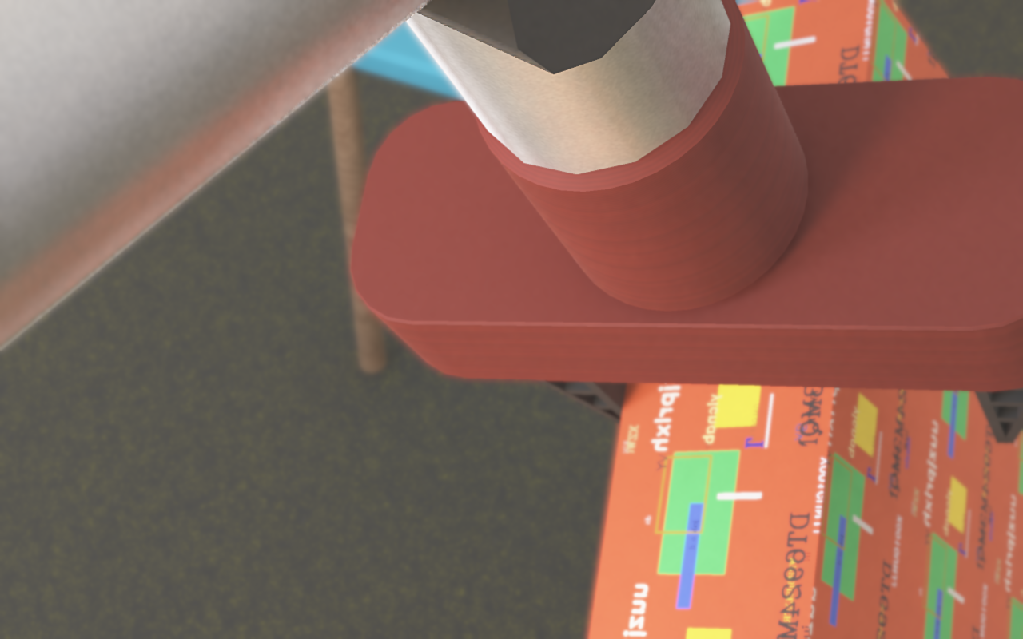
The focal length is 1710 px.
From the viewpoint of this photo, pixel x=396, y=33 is 146.0 centimeters away.
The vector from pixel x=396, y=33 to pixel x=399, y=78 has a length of 3.9 centimeters.
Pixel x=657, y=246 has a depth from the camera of 29.9 centimeters.
